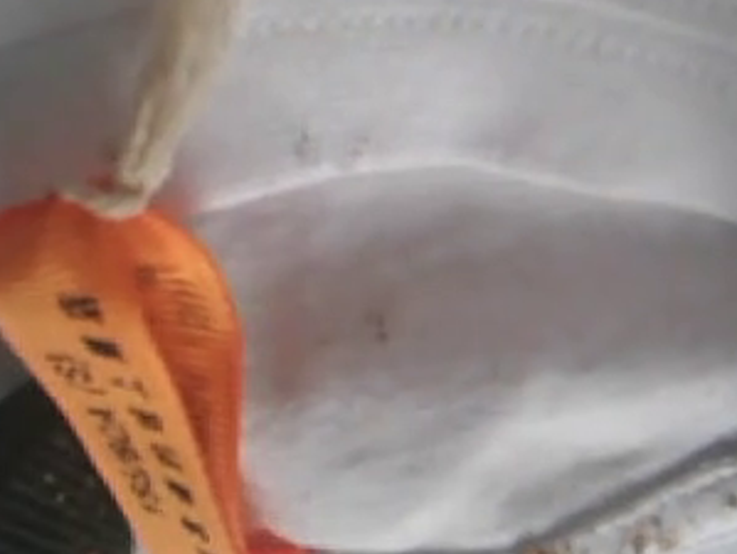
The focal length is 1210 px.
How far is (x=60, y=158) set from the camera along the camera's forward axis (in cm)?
9.4

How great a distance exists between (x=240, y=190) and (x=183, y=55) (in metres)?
0.013

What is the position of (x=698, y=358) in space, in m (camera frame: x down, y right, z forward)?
(0.007, 0.030, 0.110)

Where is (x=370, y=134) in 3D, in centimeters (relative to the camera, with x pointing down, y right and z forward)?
(-1.1, 0.0, 9.6)

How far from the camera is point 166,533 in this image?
0.379 ft

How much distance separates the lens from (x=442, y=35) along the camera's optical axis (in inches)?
3.51

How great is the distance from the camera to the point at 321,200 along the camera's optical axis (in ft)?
0.342

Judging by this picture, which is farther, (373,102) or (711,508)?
(711,508)

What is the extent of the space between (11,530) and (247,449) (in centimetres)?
2.3

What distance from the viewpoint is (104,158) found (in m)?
0.094

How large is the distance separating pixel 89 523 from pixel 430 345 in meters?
0.034

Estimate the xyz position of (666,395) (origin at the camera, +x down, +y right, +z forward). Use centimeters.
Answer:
(1.1, 2.7, 11.2)

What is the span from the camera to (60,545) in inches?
4.24

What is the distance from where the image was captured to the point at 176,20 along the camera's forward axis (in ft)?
0.289

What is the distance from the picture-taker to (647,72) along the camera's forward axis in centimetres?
9.2

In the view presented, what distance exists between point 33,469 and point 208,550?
0.022 meters

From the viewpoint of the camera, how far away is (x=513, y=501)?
11.9 cm

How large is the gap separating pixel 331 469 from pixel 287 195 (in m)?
0.027
